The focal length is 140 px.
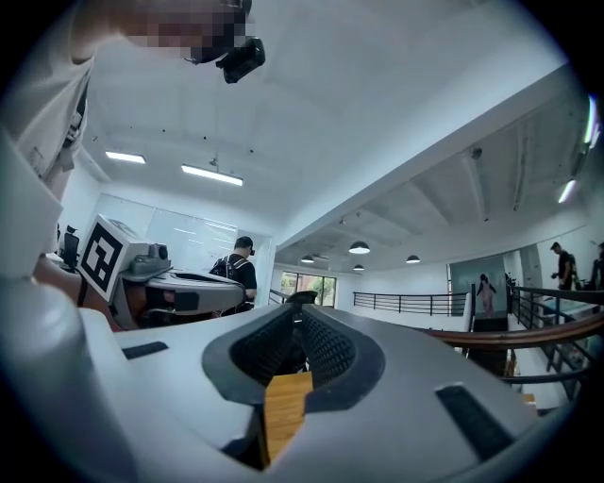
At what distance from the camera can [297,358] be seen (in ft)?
2.734

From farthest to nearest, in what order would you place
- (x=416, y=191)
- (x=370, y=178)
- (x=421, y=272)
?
(x=421, y=272) → (x=416, y=191) → (x=370, y=178)

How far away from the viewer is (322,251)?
24.097 ft

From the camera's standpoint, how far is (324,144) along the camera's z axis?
2.404 m

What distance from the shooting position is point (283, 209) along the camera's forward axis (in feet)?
13.305

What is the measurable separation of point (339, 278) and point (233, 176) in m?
7.236

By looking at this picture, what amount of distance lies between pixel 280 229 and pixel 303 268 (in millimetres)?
3913

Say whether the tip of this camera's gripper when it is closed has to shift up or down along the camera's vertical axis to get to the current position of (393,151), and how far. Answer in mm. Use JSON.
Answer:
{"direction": "up", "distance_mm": 829}

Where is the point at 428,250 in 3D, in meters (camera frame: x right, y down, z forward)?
(5.476, 0.472, 4.906)

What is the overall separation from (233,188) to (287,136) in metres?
2.013

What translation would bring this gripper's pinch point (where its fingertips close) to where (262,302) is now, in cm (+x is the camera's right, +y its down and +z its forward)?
(-93.8, 151.0, 320.8)

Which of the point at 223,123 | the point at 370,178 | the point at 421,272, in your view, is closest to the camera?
the point at 370,178

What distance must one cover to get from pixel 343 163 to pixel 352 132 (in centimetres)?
49.7

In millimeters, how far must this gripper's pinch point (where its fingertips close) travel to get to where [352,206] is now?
1690

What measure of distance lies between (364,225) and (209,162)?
5.289 meters

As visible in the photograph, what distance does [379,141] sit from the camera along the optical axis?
117.6cm

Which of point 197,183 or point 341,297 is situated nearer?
point 197,183

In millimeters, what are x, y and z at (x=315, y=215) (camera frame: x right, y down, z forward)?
(229, -372, 2193)

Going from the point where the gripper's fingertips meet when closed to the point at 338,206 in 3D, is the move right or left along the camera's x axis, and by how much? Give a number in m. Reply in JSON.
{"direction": "right", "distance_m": 0.459}

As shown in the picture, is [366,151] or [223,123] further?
[223,123]

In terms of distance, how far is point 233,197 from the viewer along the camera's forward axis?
3565 millimetres

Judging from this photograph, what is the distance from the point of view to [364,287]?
24.887 ft

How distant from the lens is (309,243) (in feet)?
23.602

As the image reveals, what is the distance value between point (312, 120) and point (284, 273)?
249.04 inches

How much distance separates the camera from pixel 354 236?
19.772 ft

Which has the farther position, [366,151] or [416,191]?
[416,191]

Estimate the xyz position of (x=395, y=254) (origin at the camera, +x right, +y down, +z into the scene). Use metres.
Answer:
(4.643, 0.725, 6.226)
